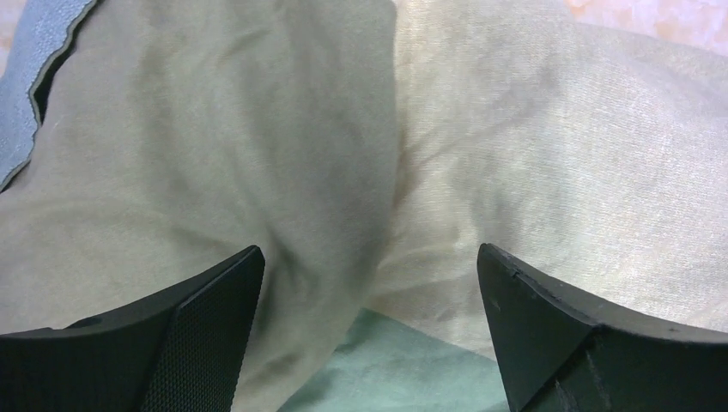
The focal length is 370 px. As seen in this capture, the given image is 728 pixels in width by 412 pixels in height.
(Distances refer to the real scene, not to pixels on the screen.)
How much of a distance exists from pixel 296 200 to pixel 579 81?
0.14 metres

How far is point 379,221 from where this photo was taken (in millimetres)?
166

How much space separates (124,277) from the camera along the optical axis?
0.578 ft

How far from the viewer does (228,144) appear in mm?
162

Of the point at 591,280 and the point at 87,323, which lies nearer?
the point at 87,323

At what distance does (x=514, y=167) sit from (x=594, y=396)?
0.11 m

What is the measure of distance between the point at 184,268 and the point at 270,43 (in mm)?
112

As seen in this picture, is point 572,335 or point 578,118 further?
point 578,118

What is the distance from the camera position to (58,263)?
0.18 m

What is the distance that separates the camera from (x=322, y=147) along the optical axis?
161 mm

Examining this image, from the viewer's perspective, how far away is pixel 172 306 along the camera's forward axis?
0.09 m

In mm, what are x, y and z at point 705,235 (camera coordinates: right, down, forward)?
(162, 14, 177)

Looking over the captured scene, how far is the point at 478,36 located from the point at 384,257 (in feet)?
0.36

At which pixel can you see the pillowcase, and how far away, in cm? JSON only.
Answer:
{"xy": [257, 154], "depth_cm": 15.9}

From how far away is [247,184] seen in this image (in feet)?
0.53

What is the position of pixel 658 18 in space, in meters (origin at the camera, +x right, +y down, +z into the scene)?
(0.308, -0.200, 0.391)

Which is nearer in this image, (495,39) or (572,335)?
(572,335)

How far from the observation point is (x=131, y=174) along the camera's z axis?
0.570 ft
